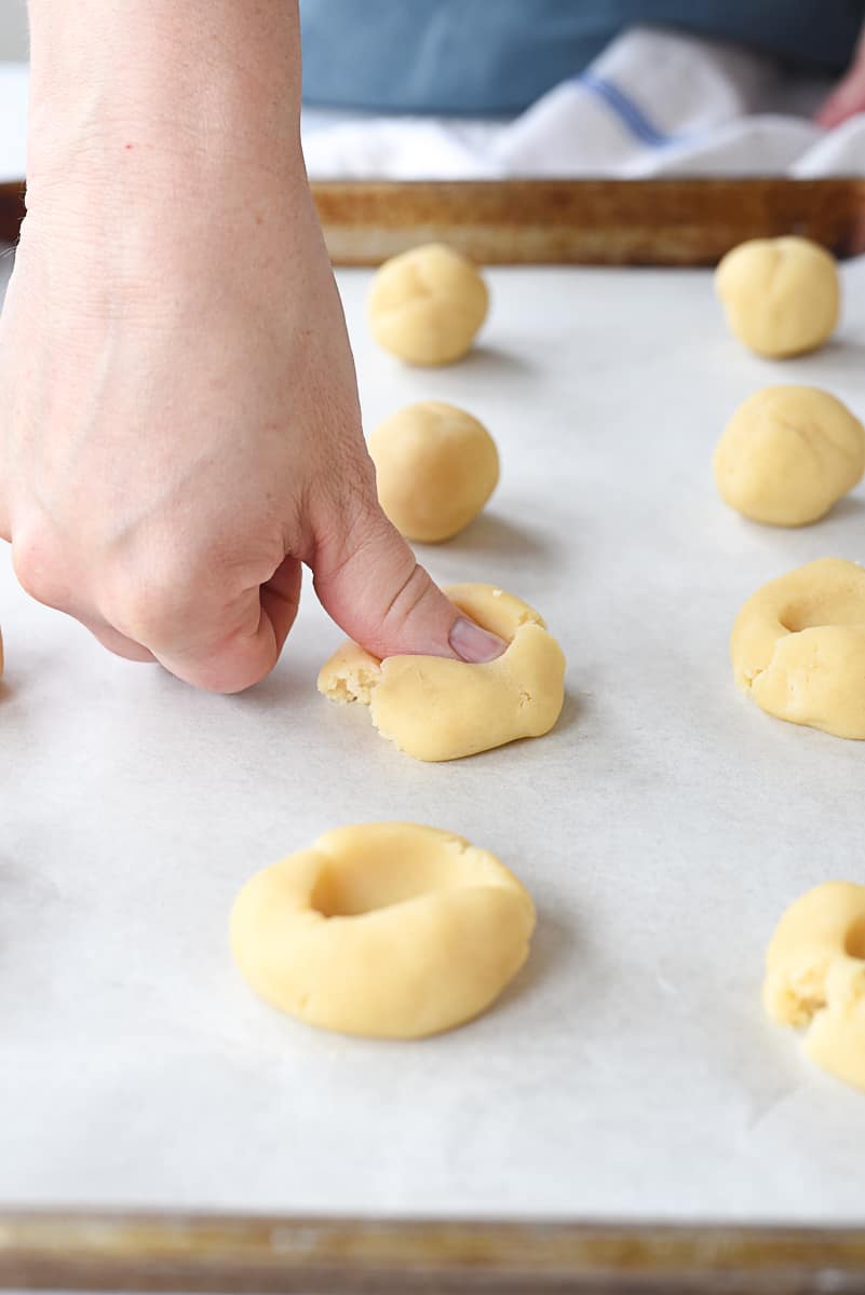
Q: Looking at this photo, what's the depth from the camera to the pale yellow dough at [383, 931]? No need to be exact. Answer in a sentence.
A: The depth of the pale yellow dough at [383, 931] is 37 cm.
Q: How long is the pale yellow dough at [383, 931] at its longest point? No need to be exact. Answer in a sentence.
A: Along its longest axis, the pale yellow dough at [383, 931] measures 5 cm.
